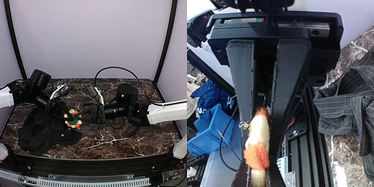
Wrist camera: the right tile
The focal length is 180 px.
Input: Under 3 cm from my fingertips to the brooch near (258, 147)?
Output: Yes.
